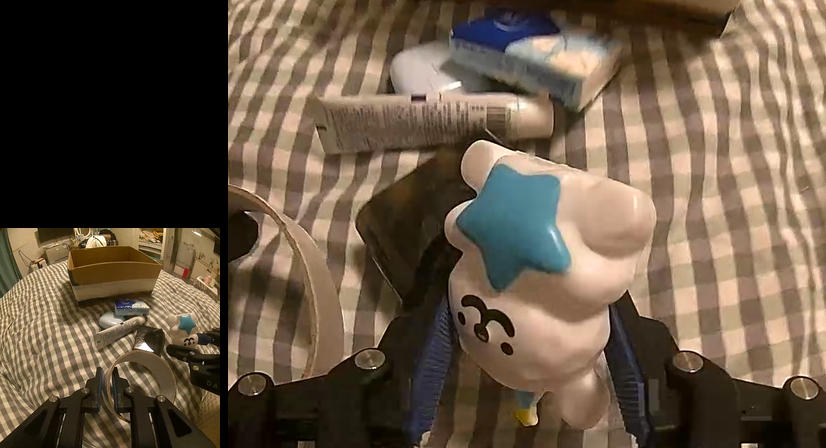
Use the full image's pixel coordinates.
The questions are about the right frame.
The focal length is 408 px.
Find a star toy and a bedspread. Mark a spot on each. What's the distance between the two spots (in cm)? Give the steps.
Star toy: at (545, 262), depth ~ 7.8 cm
Bedspread: at (824, 165), depth ~ 17.2 cm
Offset in the image plane ~ 15.4 cm
Depth offset = 17.2 - 7.8 = 9.4 cm
Straight-line distance = sqrt(offset in the image plane**2 + depth offset**2) = sqrt(15.4**2 + 9.4**2) = 18.0 cm
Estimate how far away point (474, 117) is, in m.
0.177
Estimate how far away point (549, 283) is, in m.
0.079
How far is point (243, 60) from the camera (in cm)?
20.2
